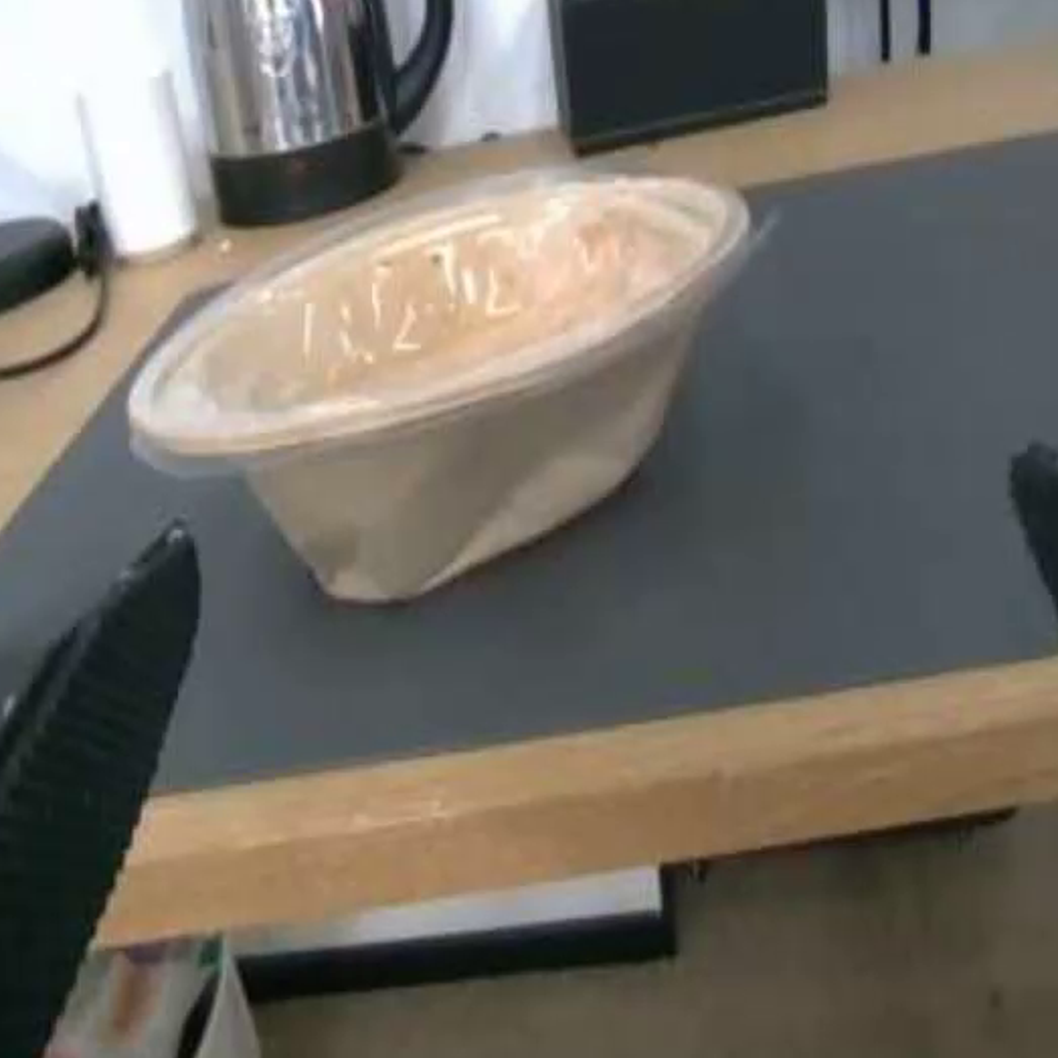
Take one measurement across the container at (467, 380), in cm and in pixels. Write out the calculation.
Actual size ≈ 13.1 cm
Edges: (384, 213), (544, 533)
Apparent size = √((544 − 384)² + (533 − 213)²) = 358 px
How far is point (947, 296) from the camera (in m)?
0.429
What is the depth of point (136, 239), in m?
0.733
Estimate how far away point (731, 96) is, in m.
0.750
